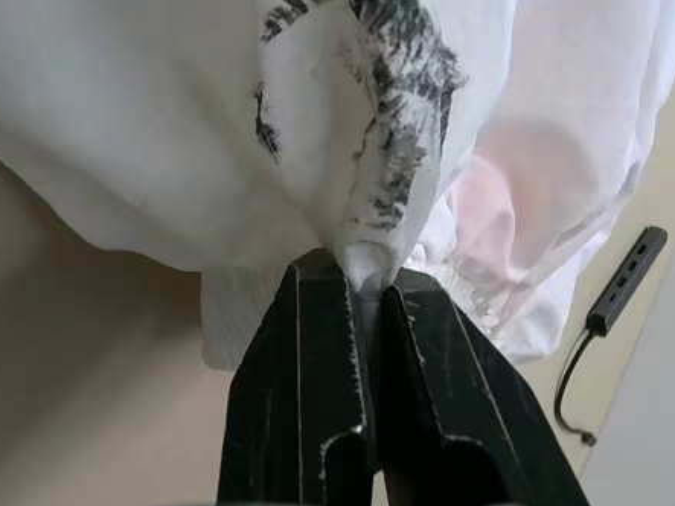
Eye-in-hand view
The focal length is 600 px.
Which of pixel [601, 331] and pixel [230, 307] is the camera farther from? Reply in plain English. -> Of pixel [601, 331] and pixel [230, 307], the camera is farther from pixel [601, 331].
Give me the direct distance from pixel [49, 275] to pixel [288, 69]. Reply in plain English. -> The 3D distance between pixel [49, 275] and pixel [288, 69] comes to 85 mm.
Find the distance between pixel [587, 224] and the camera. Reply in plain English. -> The camera is separated from pixel [587, 224] by 155 mm.
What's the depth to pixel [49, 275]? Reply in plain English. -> Looking through the camera, pixel [49, 275] is about 125 mm away.
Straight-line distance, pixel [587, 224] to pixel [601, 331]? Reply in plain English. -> Pixel [587, 224] and pixel [601, 331] are 347 mm apart.
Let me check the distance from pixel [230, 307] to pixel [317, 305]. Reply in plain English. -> The 3D distance between pixel [230, 307] and pixel [317, 305] comes to 49 mm.
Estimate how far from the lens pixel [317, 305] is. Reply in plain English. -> The camera sees pixel [317, 305] at a depth of 70 mm.
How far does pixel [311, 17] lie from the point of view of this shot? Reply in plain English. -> Pixel [311, 17] is at a depth of 62 mm.
